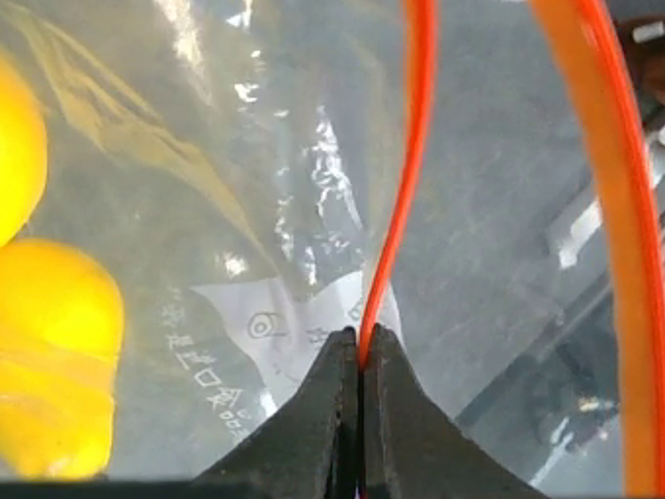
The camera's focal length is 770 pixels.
The picture puts the spot at pixel 188,411 at a depth of 39 cm.
A string stretched from the spot at pixel 638,16 to the spot at pixel 188,411 would measure 55 cm.
When the spot at pixel 577,136 and the spot at pixel 20,194 are compared by distance to the camera, the closer is the spot at pixel 20,194.
Seen from the camera, the spot at pixel 536,161 lies at a depth of 61 cm.
By my estimate, the spot at pixel 638,16 is 69 cm from the camera.
The z-distance from the camera to the spot at pixel 538,310 is 65 cm.
Taking depth into account, the spot at pixel 20,194 and the spot at pixel 536,161 are 45 cm apart.
